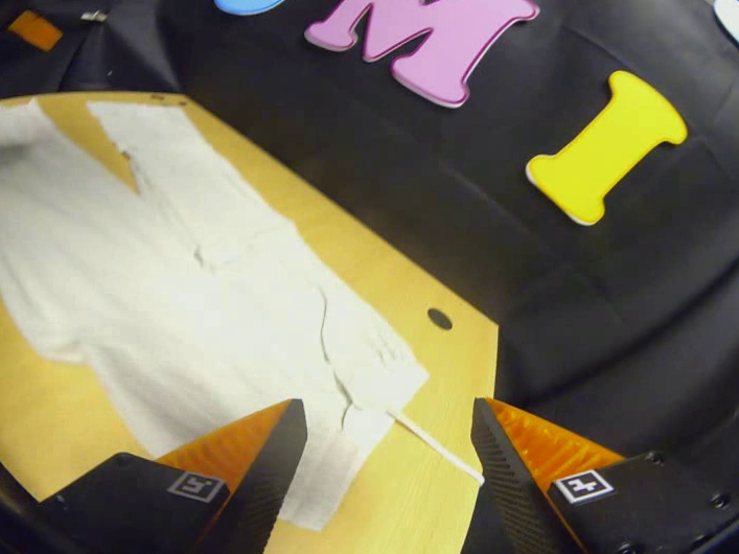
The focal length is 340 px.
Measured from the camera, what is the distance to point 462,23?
0.38 metres

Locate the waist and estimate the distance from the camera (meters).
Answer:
(356, 398), 0.334 meters

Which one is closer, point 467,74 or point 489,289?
point 467,74

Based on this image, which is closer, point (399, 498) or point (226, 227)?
point (399, 498)

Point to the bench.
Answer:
[398,524]

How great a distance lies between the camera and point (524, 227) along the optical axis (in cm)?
53.1

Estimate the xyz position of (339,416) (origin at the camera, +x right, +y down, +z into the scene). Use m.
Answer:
(-0.031, 0.157, 0.306)

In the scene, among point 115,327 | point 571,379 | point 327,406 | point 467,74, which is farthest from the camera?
point 571,379

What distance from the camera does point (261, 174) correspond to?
64.7 cm

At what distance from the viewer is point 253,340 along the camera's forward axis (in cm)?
33.1

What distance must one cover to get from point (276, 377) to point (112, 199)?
1.152 feet

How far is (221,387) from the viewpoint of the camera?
0.27m

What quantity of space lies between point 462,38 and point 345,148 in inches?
12.94

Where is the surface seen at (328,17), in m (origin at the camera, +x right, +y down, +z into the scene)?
(-0.090, -0.556, 0.453)

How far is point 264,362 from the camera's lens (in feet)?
1.04

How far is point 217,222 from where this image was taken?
1.450ft

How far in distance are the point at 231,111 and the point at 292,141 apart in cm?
22.6

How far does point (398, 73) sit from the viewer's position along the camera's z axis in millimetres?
474

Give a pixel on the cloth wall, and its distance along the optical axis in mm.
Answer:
[660,315], 476 mm

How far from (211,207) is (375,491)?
1.531 ft

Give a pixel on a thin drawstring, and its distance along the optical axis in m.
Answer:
(440, 448), 0.317 m
